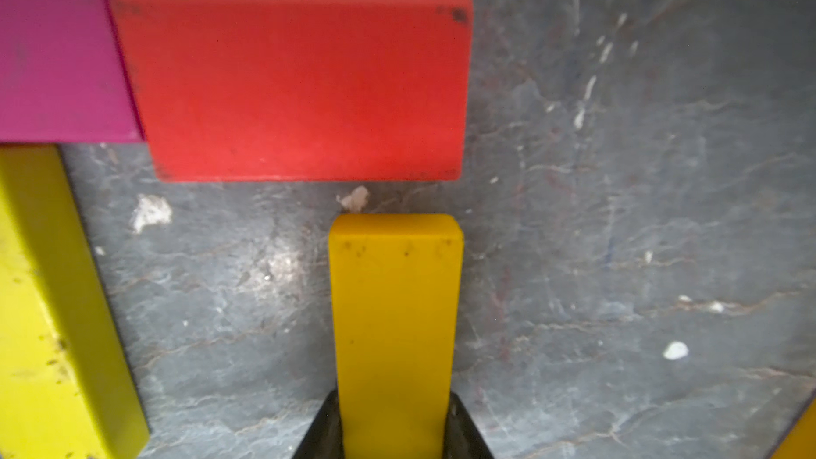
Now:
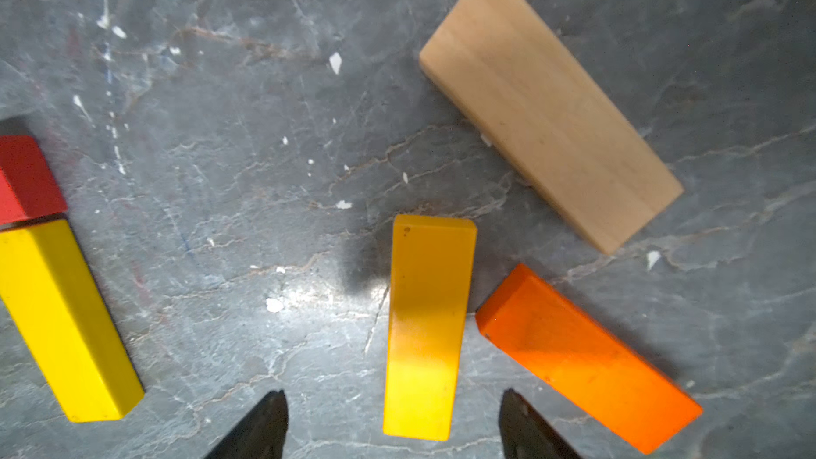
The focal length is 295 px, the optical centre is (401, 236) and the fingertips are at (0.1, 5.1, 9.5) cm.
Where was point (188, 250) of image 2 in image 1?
[607, 263]
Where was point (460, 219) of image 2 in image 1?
out of view
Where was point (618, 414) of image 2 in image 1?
out of view
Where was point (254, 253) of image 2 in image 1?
[698, 280]
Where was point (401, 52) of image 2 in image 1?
out of view
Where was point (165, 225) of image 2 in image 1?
[594, 220]
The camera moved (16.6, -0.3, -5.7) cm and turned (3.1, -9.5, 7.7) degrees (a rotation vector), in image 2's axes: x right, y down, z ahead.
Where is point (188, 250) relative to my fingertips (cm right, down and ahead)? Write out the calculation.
Same point in image 1: (607, 263)
Lens distortion: small
Without the rotation = (607, 263) rotated by (-3.1, 9.5, -7.7) degrees = (695, 249)
Parallax in x = 695 − 188 = 507 px
Pixels from centre = 695 − 401 = 294 px
Depth = (focal length × move right − pixels from centre × move ahead) ÷ parallax = (295 × 16.6 − 294 × (-5.7)) ÷ 507 = (4897 − (-1675.8)) ÷ 507 = 6572.8 ÷ 507 = 13.0 cm
Right of the camera = (x − centre x) × depth ÷ focal length = (188 − 401) × 13.0 ÷ 295 = -9.4 cm
Down from the camera = (y − centre y) × depth ÷ focal length = (250 − 236) × 13.0 ÷ 295 = 0.6 cm
Offset = (right, down, depth) − fingertips = (-9.4, 0.6, 13.0) − (0.1, 5.1, 9.5) = (-9.5, -4.5, 3.5) cm
Would the fingertips close on that exact spot? no
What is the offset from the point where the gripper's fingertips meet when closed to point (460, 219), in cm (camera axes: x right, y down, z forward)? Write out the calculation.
Same point in image 1: out of view, so can't triangulate
Depth ≈ 10.8 cm
Right of the camera = (x − centre x) × depth ÷ focal length = (460 − 401) × 10.8 ÷ 295 = 2.2 cm
Down from the camera = (y − centre y) × depth ÷ focal length = (219 − 236) × 10.8 ÷ 295 = -0.6 cm
Offset = (right, down, depth) − fingertips = (2.2, -0.6, 10.8) − (0.1, 5.1, 9.5) = (2.1, -5.7, 1.3) cm
Would the fingertips close on that exact spot? no
